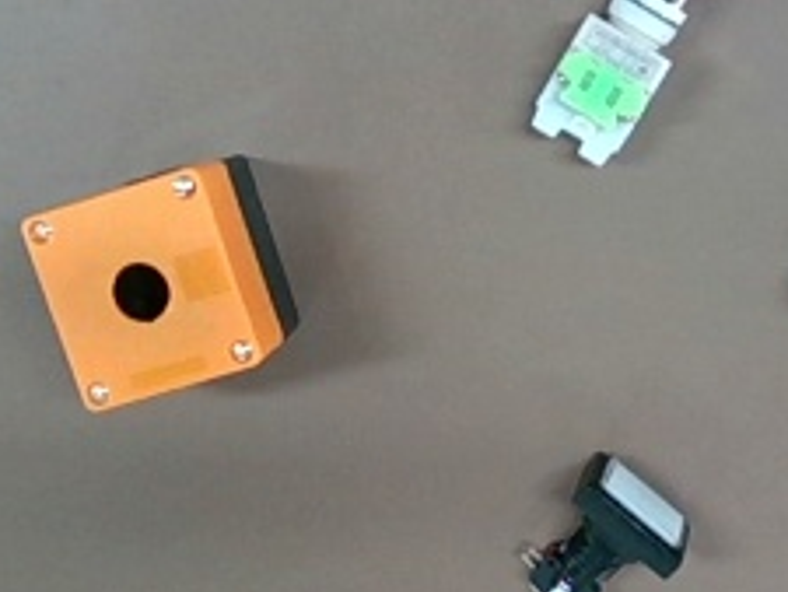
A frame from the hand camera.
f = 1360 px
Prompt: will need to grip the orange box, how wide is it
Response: 3.4 in.

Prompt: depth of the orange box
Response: 19.5 in.

